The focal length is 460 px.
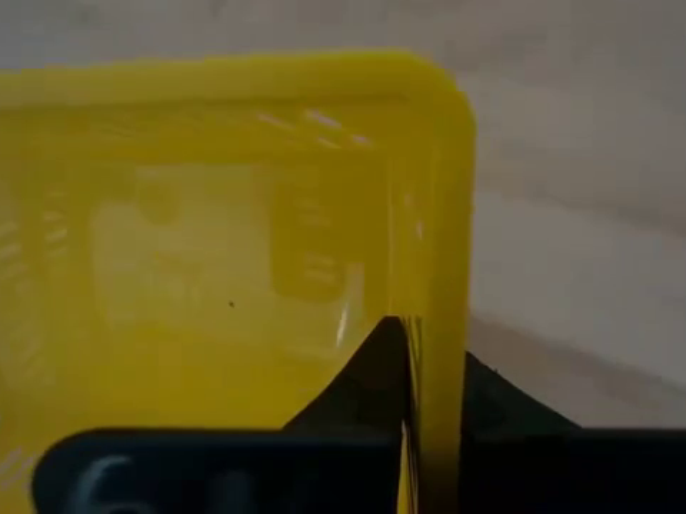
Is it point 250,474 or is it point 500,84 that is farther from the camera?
point 500,84

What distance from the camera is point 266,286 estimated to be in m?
0.184

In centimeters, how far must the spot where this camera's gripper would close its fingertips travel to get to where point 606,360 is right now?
8.1

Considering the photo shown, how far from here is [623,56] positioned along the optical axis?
17.4cm

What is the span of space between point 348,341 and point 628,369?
0.095 metres

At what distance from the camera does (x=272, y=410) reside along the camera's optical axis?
17.4cm

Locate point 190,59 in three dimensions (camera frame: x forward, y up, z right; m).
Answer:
(0.241, 0.101, -0.078)

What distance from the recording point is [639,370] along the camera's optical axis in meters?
0.142

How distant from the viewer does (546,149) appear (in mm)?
172

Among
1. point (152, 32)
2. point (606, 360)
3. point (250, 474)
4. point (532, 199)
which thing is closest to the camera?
point (250, 474)

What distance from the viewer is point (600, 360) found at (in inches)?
5.77

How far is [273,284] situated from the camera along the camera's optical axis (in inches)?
7.23

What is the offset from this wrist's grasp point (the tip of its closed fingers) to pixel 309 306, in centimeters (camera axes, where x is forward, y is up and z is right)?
(7.0, 0.1, -2.9)

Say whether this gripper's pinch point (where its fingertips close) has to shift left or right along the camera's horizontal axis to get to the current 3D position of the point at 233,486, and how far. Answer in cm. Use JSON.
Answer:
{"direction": "left", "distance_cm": 2.4}

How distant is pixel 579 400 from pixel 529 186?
0.078 m

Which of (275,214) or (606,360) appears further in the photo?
(275,214)

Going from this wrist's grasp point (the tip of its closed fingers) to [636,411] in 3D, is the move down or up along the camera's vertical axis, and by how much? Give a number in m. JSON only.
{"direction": "down", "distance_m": 0.029}

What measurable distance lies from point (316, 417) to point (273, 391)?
0.399 ft

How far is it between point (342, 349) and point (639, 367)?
0.101 m

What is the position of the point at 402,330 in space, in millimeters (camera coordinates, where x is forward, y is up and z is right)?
(95, -15, 12)

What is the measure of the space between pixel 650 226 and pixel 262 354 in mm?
149

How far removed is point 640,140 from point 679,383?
8.6cm

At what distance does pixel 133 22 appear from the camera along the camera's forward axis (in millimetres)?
263

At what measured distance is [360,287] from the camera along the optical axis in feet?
0.566

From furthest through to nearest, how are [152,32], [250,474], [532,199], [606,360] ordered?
[152,32] → [532,199] → [606,360] → [250,474]

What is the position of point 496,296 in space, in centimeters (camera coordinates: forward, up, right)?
(16.3, -1.4, 5.5)

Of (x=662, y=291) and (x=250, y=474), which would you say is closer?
(x=250, y=474)
